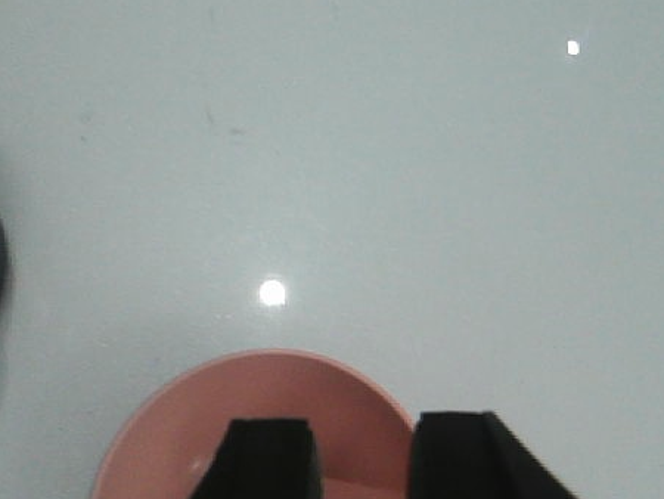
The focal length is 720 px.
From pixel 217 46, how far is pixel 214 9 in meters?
0.041

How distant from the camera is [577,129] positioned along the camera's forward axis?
1.574ft

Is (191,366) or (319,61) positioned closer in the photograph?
(191,366)

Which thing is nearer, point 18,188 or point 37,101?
point 18,188

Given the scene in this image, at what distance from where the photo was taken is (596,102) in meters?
0.494

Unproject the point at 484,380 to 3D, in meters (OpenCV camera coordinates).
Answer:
(0.080, 0.068, 0.372)

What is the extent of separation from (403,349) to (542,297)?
0.087m

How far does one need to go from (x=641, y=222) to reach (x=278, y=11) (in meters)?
0.297

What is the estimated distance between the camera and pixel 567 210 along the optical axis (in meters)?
0.439

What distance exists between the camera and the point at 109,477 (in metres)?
0.293

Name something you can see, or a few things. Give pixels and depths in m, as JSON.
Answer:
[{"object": "pink bowl", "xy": [171, 476], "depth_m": 0.314}]

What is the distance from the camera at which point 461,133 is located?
1.560 feet

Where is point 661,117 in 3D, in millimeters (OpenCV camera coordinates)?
(223, -89, 486)

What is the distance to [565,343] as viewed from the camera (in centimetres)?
38.6

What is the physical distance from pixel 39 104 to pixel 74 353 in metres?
0.191

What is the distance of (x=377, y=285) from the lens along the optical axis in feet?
1.328

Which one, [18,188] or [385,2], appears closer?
[18,188]

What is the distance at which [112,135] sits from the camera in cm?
47.0
